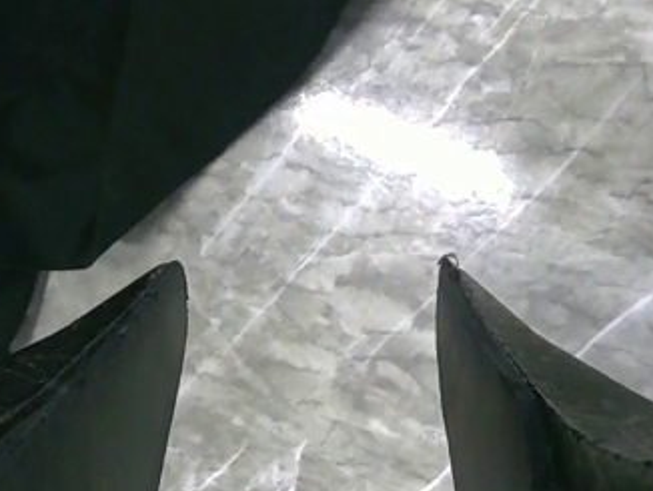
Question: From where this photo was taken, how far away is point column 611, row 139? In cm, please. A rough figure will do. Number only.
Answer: 20

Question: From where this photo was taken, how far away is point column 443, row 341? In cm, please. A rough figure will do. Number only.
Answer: 14

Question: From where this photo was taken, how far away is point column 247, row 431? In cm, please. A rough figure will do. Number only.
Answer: 29

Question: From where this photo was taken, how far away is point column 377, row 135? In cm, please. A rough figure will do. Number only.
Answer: 23

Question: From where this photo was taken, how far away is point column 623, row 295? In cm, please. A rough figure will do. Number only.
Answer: 21

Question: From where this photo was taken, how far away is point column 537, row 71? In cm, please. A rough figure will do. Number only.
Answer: 20

